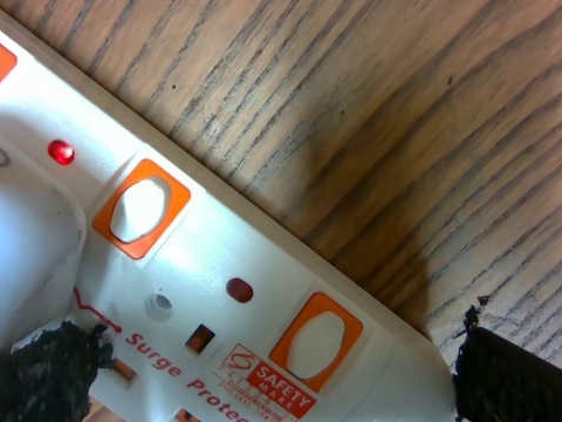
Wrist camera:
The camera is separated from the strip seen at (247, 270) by 9.5 centimeters.
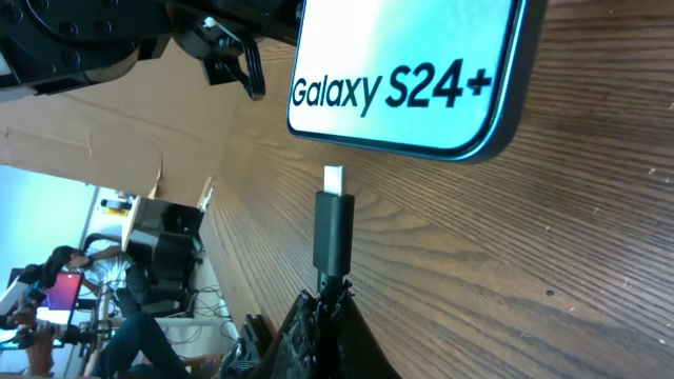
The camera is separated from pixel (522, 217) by 19.9 centimeters.
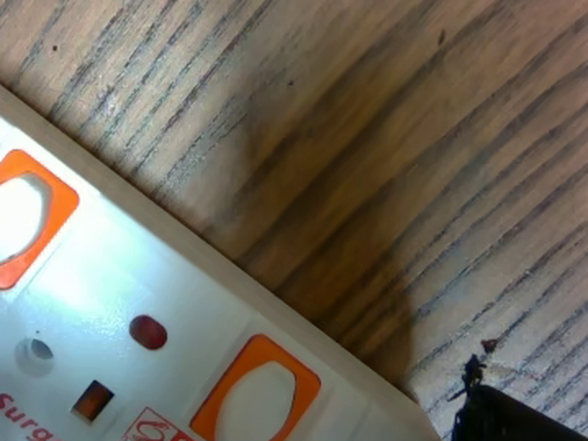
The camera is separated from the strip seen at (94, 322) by 9.0 centimeters.
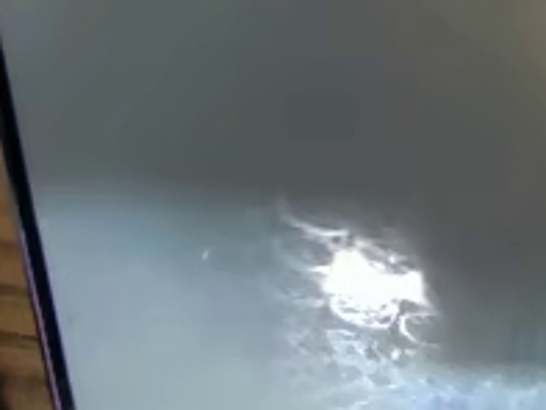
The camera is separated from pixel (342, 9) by 6.8 centimeters.
